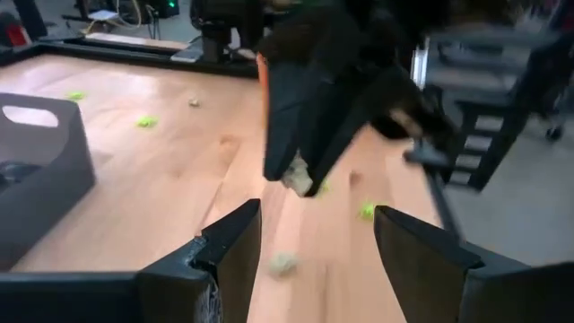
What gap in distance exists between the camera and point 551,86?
1.624 ft

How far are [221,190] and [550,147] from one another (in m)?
2.715

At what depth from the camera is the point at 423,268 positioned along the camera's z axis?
0.072 metres

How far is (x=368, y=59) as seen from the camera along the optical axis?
155 mm

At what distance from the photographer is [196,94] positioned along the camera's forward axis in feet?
1.630

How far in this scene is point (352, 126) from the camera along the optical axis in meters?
0.148

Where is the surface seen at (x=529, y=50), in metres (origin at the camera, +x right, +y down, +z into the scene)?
(0.406, -0.191, 0.485)

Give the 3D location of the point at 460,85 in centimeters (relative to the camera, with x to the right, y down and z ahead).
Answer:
(32.4, -14.8, 54.5)

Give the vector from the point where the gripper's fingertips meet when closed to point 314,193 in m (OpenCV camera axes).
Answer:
(0.002, -0.005, 0.033)

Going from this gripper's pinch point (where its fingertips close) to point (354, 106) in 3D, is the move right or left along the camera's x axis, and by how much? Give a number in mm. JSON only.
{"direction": "right", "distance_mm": 23}

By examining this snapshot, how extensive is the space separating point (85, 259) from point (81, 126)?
121 mm

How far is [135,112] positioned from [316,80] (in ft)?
1.266

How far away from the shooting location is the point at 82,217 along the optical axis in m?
0.268

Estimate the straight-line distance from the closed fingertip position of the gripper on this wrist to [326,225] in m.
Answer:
0.178

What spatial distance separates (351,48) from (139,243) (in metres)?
0.231

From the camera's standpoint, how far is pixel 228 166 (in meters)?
0.345

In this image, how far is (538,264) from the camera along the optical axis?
1.263m

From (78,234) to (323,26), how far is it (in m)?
0.266

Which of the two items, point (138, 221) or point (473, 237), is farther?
point (473, 237)

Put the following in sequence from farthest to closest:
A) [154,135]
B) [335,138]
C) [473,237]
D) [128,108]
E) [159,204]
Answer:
[473,237]
[128,108]
[154,135]
[159,204]
[335,138]

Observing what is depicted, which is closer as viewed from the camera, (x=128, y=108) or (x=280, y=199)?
(x=280, y=199)

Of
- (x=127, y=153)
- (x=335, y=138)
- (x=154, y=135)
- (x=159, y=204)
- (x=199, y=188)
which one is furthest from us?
(x=154, y=135)

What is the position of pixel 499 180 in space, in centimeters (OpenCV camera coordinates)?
(127.9, 10.2, 175.2)

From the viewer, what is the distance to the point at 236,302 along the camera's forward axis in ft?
0.239

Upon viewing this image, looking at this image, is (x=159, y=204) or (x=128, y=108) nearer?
(x=159, y=204)

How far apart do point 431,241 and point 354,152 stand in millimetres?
327

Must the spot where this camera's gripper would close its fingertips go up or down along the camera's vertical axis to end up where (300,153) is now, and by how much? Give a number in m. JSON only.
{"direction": "up", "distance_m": 0.024}
